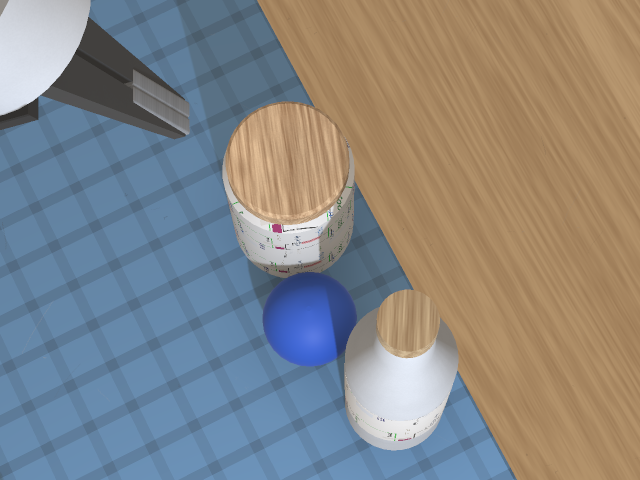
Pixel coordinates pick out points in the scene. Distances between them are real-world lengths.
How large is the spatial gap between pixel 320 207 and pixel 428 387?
121mm

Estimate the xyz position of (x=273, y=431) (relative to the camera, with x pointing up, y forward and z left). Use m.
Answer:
(-0.116, 1.007, 0.028)

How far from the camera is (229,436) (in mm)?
1007

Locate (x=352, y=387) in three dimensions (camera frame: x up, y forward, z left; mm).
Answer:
(-78, 880, -17)

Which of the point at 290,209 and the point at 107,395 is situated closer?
the point at 290,209

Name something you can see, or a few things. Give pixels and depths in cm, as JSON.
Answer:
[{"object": "ball", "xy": [309, 319], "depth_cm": 96.8}]

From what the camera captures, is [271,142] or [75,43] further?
[271,142]

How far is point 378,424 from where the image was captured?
91.9 cm

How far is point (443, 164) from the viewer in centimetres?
197.1

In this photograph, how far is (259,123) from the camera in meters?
0.919

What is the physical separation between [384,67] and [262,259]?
3.397 feet

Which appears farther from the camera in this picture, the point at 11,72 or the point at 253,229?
the point at 253,229

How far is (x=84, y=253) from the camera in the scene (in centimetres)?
103.8

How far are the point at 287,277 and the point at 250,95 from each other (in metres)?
0.135

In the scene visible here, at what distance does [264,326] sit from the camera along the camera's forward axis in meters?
0.988

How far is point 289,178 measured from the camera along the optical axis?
911mm

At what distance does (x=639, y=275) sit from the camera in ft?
6.341

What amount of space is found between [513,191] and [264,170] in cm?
108.0
